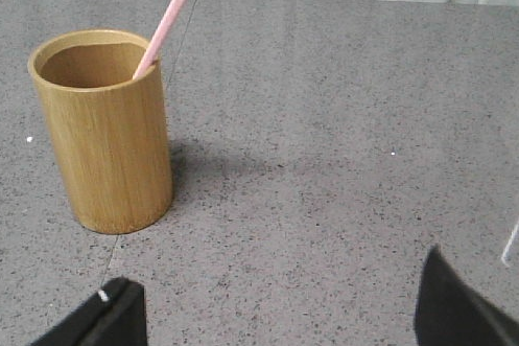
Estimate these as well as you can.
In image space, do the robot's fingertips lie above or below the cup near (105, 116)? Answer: Below.
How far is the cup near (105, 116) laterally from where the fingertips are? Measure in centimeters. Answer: left 10.7
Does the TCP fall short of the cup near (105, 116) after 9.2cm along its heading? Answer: Yes.
